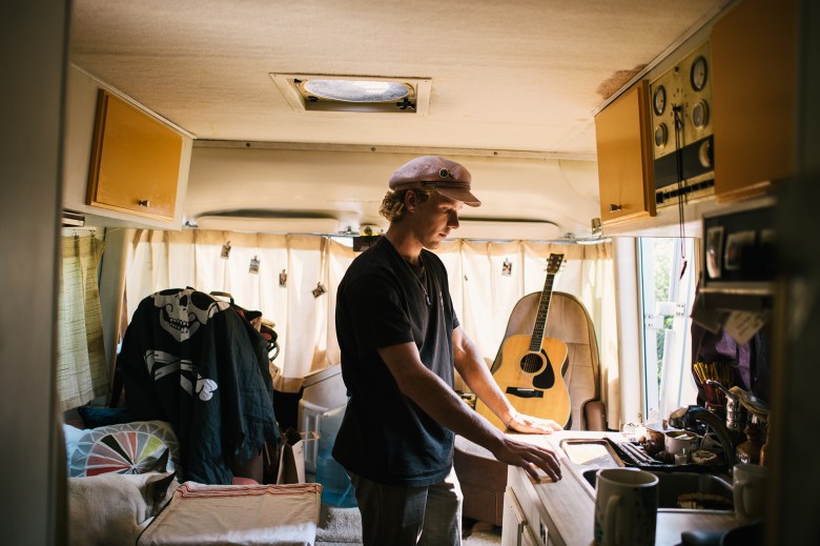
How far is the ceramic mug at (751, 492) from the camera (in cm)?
114.6
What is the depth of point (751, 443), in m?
1.578
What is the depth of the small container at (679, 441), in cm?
171.7
